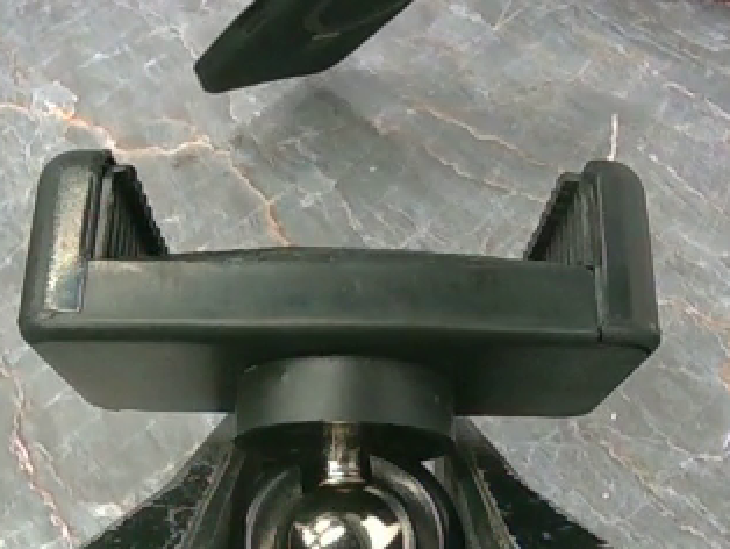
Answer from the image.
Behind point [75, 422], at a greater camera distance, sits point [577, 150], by 6 centimetres.
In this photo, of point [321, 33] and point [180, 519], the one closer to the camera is point [180, 519].
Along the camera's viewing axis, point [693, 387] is 31 centimetres out.
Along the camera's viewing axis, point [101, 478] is 30 centimetres out.
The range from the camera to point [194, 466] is 12 centimetres.
